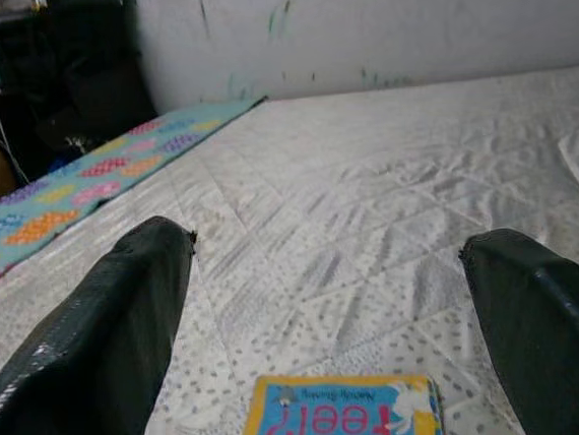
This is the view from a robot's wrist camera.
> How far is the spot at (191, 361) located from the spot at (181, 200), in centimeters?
About 50 cm.
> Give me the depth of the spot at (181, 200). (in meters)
Maybe 0.91 m.
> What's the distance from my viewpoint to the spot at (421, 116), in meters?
Somewhere near 1.06 m.
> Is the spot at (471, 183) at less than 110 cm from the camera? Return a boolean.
true
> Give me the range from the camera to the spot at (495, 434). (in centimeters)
Its depth is about 33 cm.
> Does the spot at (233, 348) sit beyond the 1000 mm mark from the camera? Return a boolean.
false
